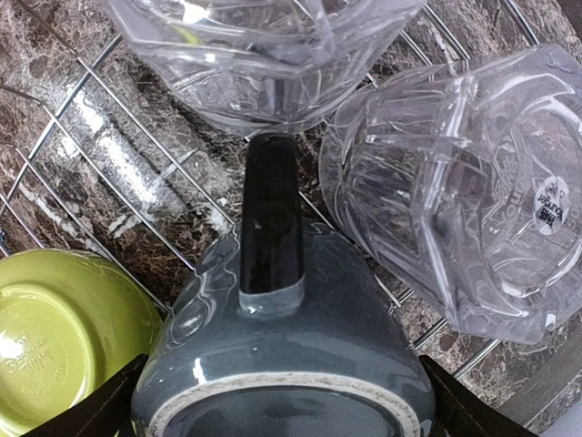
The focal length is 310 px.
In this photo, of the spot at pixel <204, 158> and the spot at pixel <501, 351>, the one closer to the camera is the spot at pixel <204, 158>.
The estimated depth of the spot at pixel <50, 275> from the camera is 4 inches.
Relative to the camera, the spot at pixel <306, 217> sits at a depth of 6 inches.
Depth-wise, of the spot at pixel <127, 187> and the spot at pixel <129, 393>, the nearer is the spot at pixel <129, 393>.
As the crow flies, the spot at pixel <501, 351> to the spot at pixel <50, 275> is 12 inches.
